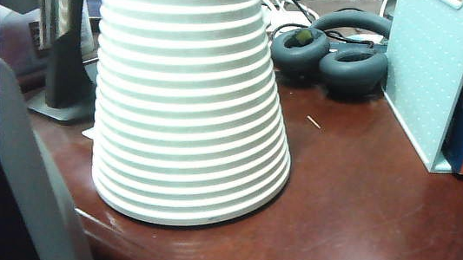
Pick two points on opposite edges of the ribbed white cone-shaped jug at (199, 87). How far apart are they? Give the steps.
Actual size ≈ 13.2 cm
Edges: (97, 87), (276, 87)
Size in the image = 276 − 97 = 179 px
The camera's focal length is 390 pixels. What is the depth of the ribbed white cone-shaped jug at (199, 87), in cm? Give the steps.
Distance from the camera = focal length × actual size ÷ size in the image = 390 × 13.2 ÷ 179 = 28.8 cm
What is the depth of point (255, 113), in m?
0.294
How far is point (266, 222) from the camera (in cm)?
30.9
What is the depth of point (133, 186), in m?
0.293
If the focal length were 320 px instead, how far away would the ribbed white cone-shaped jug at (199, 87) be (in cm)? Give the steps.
Distance from the camera = focal length × actual size ÷ size in the image = 320 × 13.2 ÷ 179 = 23.6 cm
